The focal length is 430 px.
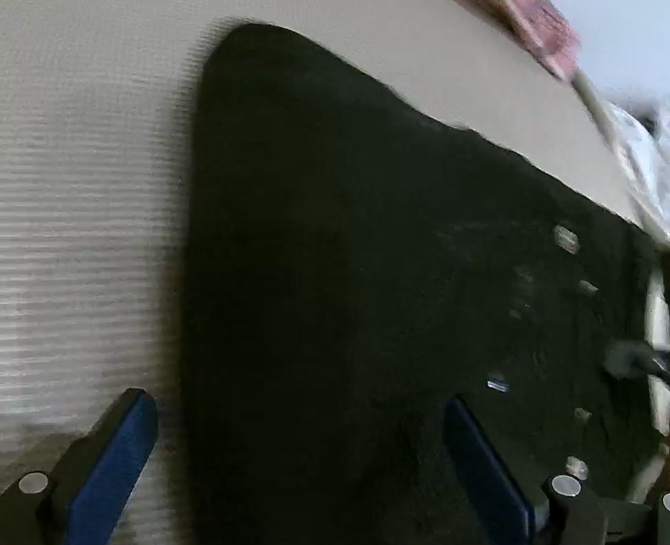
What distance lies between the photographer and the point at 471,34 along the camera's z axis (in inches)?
15.14

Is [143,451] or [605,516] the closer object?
[605,516]

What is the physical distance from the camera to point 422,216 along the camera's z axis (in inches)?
5.87

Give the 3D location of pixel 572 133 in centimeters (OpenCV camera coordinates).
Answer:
(31.8, -18.3, 48.5)

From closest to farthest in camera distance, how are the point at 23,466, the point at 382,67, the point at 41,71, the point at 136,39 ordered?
the point at 23,466 < the point at 41,71 < the point at 136,39 < the point at 382,67

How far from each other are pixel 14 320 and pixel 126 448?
5.2 centimetres

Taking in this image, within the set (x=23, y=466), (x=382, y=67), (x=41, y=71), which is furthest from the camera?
(x=382, y=67)

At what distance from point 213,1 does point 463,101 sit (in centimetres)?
19.6

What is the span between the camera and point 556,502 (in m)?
0.064

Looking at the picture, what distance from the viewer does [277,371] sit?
0.376 ft

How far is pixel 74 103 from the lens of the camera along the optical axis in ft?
0.412

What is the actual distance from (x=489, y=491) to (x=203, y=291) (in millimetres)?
93

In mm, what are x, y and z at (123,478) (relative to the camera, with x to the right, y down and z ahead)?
(-47, 46, 80)

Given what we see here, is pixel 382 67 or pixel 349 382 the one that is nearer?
pixel 349 382

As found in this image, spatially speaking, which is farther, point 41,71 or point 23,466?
point 41,71

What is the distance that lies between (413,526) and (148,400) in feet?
0.279

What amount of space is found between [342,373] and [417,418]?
28mm

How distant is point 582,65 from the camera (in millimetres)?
757

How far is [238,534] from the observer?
98mm

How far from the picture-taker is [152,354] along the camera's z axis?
11.7 cm

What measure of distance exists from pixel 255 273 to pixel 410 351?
5.3 cm

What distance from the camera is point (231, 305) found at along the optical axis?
0.391 feet

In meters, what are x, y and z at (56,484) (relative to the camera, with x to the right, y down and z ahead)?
(-0.053, 0.041, 0.062)
